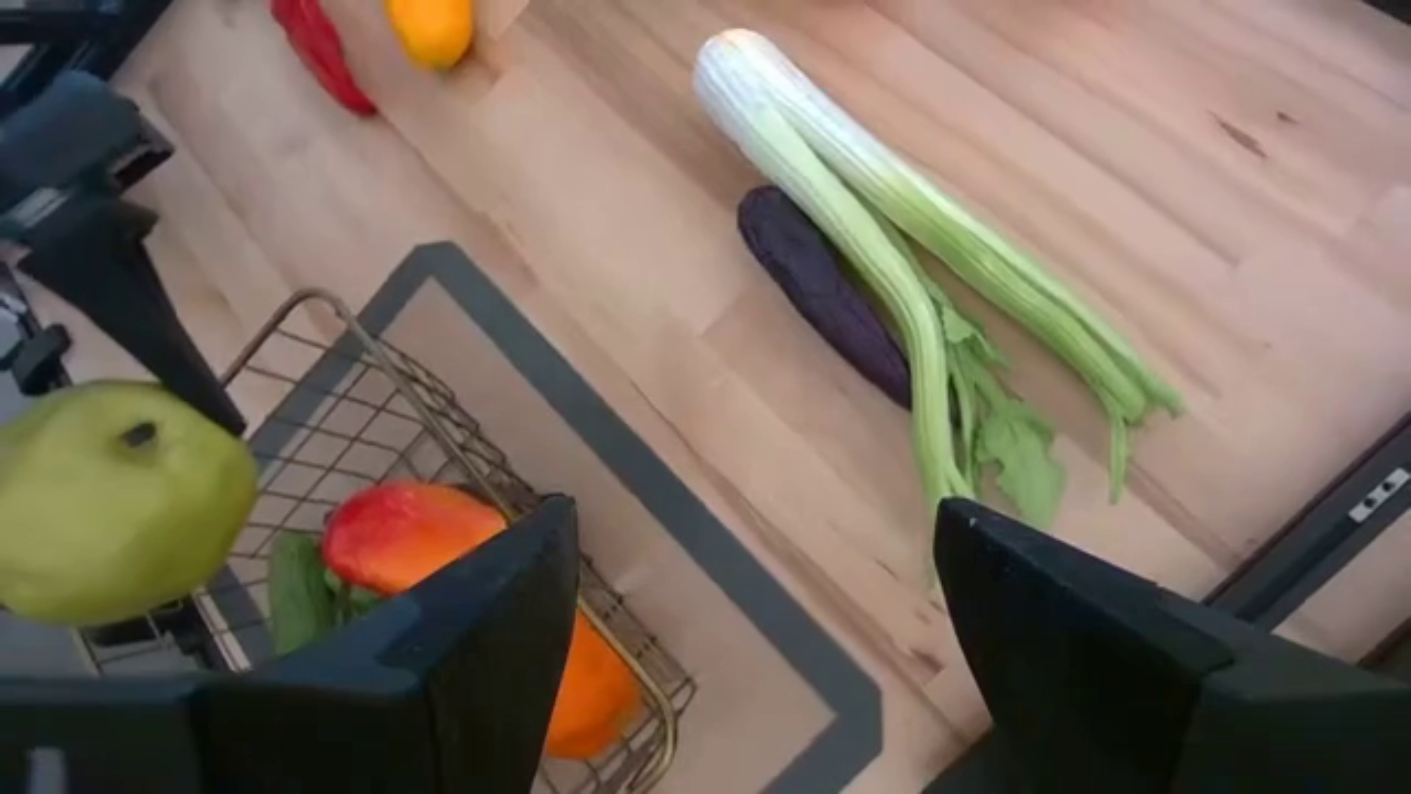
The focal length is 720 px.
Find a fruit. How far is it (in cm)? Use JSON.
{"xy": [111, 497], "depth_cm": 20.7}
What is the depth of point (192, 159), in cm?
57.5
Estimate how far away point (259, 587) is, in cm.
48.1
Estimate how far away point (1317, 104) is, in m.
0.345
